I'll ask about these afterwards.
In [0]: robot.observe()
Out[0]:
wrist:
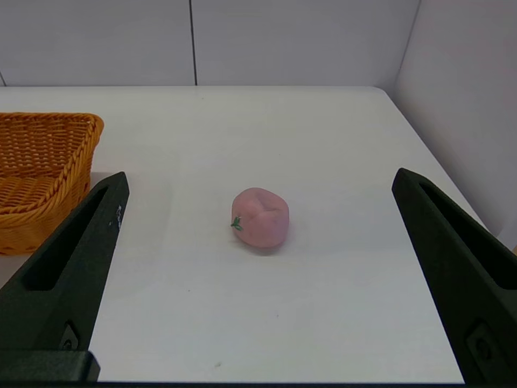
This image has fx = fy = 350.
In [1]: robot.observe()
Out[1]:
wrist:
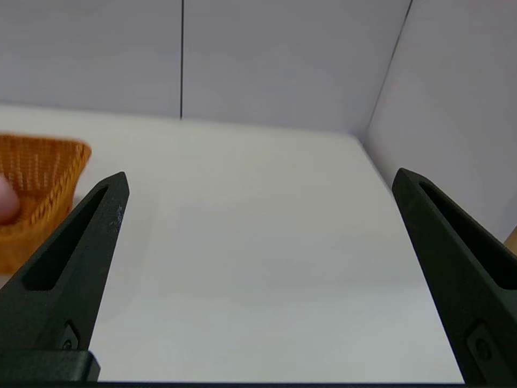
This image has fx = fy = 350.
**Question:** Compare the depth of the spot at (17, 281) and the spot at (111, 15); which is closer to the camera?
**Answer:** the spot at (17, 281)

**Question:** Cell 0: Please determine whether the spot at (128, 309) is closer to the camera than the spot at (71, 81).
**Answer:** yes

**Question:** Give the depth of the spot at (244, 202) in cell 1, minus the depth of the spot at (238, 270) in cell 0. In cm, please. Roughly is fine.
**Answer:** 15 centimetres

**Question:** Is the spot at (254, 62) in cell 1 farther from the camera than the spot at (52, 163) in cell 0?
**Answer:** yes

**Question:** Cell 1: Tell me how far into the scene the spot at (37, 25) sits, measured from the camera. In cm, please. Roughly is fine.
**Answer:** about 56 centimetres

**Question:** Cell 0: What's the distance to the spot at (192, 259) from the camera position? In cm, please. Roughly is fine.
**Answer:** about 32 centimetres

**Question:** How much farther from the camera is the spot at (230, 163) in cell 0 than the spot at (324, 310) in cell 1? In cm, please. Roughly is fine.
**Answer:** 12 centimetres

